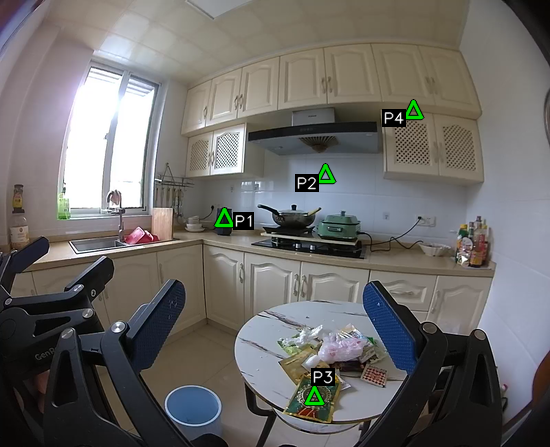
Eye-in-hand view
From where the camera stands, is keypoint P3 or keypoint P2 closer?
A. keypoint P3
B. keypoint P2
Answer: A
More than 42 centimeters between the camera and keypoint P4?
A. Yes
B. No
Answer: A
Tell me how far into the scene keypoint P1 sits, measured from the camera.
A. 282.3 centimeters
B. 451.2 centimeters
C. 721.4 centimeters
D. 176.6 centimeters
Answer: D
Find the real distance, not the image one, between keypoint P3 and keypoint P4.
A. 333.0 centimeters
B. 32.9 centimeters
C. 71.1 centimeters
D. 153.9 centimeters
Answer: D
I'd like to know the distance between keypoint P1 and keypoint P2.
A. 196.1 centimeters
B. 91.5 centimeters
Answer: B
